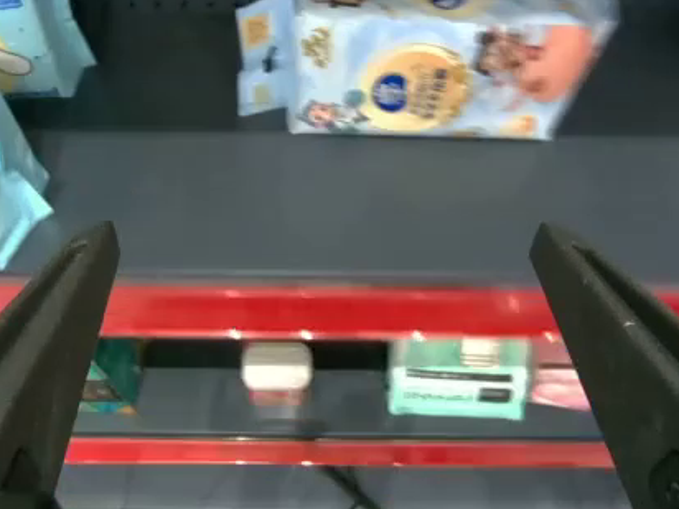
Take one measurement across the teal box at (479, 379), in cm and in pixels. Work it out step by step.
True span ≈ 18.4 cm
Endpoints: (389, 379), (529, 379)
Span in pixels = 529 - 389 = 140 px
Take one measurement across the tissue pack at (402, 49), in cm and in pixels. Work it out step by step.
True span ≈ 24.3 cm
Endpoints: (242, 46), (598, 54)
Span in pixels = sqrt((598 - 242)^2 + (54 - 46)^2) = 356 px
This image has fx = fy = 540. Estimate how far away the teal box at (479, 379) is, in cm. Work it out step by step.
Distance = focal length * true span / span in pixels = 540 * 18.4 / 140 = 71.0 cm
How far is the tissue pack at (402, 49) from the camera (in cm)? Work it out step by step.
Distance = focal length * true span / span in pixels = 540 * 24.3 / 356 = 36.9 cm
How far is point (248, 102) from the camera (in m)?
0.435
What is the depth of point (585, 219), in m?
0.384
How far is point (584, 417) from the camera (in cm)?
72.9
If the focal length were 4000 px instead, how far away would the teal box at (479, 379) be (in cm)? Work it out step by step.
Distance = focal length * true span / span in pixels = 4000 * 18.4 / 140 = 525.7 cm
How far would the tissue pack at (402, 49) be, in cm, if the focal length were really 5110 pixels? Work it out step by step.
Distance = focal length * true span / span in pixels = 5110 * 24.3 / 356 = 348.8 cm
